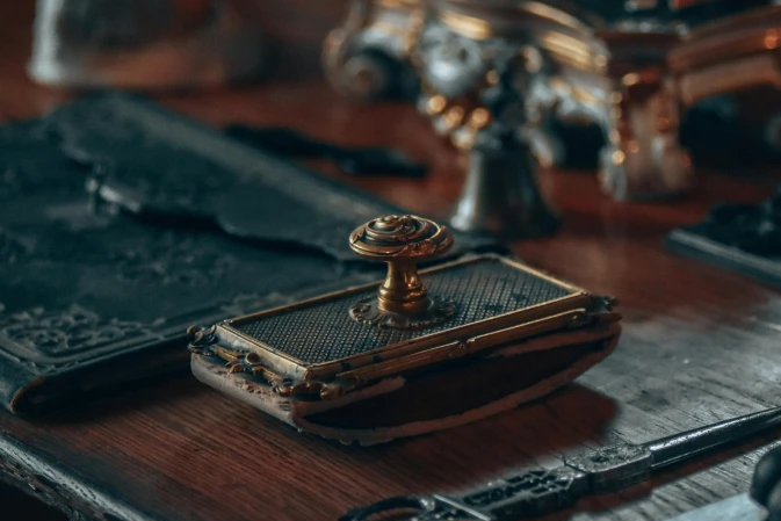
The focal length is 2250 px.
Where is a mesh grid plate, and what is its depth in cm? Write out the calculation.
Position in the image: (361, 338)
Edge pixels: (236, 328), (572, 291)
Size in pixels = sqrt((572 - 236)^2 + (328 - 291)^2) = 338 px
True size: about 12.0 cm
Distance = focal length * true size / size in pixels = 2250 * 12.0 / 338 = 79.9 cm
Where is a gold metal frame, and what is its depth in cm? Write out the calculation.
Position in the image: (399, 352)
Edge pixels: (190, 348), (615, 313)
Size in pixels = sqrt((615 - 190)^2 + (348 - 313)^2) = 426 px
True size: about 14.6 cm
Distance = focal length * true size / size in pixels = 2250 * 14.6 / 426 = 77.1 cm
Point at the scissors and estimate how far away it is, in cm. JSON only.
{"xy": [541, 491], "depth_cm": 73.6}
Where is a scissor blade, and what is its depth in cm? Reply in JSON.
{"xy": [734, 431], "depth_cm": 77.9}
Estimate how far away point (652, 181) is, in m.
1.048
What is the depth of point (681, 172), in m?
1.055
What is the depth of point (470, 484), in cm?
75.4
